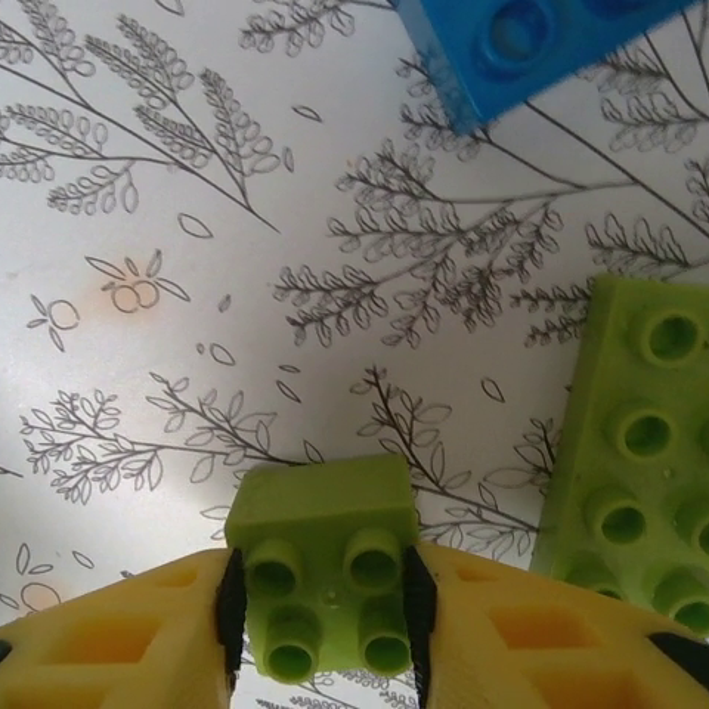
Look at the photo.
To push the blue brick at 494,52 off the farther of the photo's left and right edges, which side of it do I poke, right or left?
=> right
If a spotlight sweeping sideways lit the light green lego brick at 671,442 first and then the small green brick at 322,532, which way was it moving, right or left?
=> left
A robot computes the horizontal offset from the light green lego brick at 671,442 to the blue brick at 494,52 in image pixels, with x increasing rightward. Is that offset positive or negative?
=> negative
Pulling a blind down over this picture from the top, which disappears first: the blue brick at 494,52 or the light green lego brick at 671,442?
=> the blue brick
